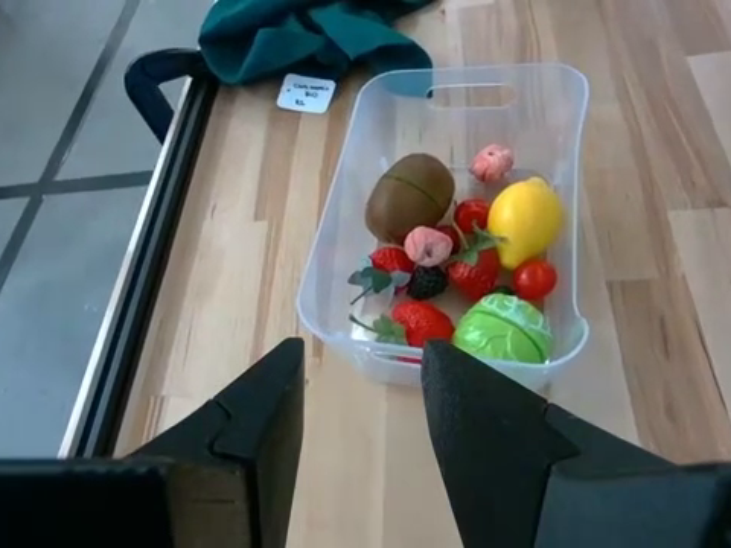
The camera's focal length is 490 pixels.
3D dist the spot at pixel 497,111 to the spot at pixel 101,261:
61.9 inches
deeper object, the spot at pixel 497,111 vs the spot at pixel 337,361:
the spot at pixel 497,111
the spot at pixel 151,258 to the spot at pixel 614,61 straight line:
15.7 inches
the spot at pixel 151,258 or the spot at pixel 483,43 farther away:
the spot at pixel 483,43
